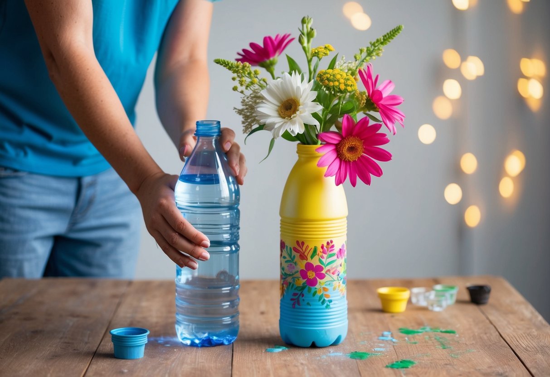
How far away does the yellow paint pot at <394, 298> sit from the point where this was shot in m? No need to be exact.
approximately 1.4 m
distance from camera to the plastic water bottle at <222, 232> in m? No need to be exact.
approximately 1.4 m
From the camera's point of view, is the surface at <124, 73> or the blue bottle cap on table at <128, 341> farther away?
the surface at <124, 73>
